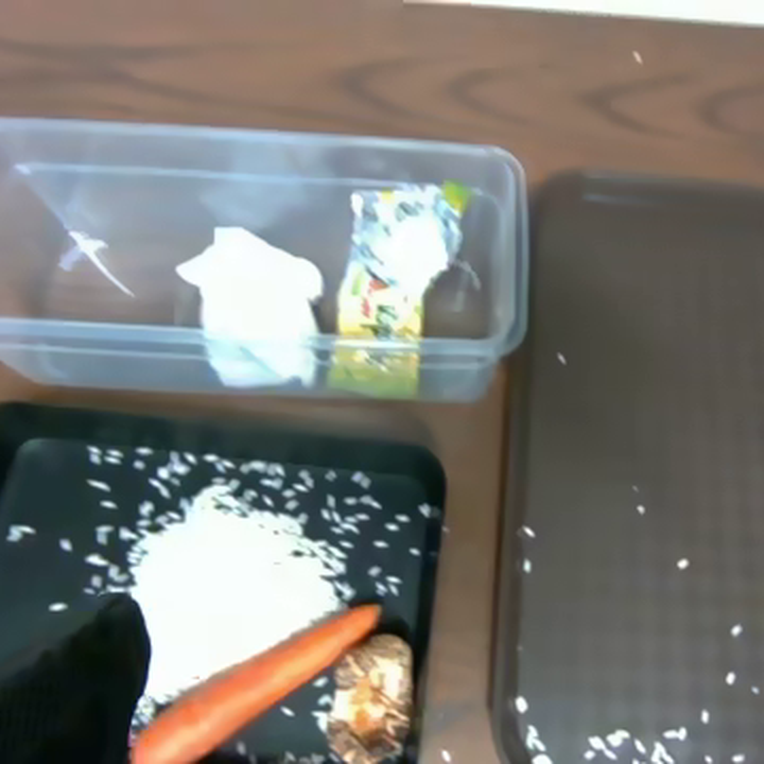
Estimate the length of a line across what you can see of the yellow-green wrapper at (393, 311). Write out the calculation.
Actual span: about 12.4 cm
Edges: (380, 395), (413, 187)
Span in the image = sqrt((413 - 380)^2 + (395 - 187)^2) = 211 px
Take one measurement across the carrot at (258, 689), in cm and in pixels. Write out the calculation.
Actual span: about 2.8 cm
Edges: (239, 663), (272, 708)
Span in the image = sqrt((272 - 239)^2 + (708 - 663)^2) = 56 px
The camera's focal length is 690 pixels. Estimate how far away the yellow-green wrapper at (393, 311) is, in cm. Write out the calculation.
Depth = focal length * actual span / span in the image = 690 * 12.4 / 211 = 40.5 cm
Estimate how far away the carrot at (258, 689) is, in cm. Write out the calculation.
Depth = focal length * actual span / span in the image = 690 * 2.8 / 56 = 34.5 cm
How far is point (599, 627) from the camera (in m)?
0.390
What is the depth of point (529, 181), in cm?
51.2
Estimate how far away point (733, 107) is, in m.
0.557
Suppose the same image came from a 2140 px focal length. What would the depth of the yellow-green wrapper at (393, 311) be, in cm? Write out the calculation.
Depth = focal length * actual span / span in the image = 2140 * 12.4 / 211 = 125.8 cm
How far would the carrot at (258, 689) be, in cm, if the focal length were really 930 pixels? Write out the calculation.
Depth = focal length * actual span / span in the image = 930 * 2.8 / 56 = 46.5 cm
